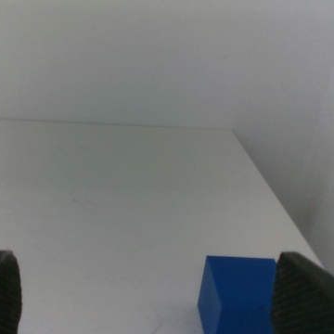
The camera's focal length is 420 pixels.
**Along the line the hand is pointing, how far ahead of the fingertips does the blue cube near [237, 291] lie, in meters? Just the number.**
0.125

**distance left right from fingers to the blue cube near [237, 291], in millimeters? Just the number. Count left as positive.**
-63

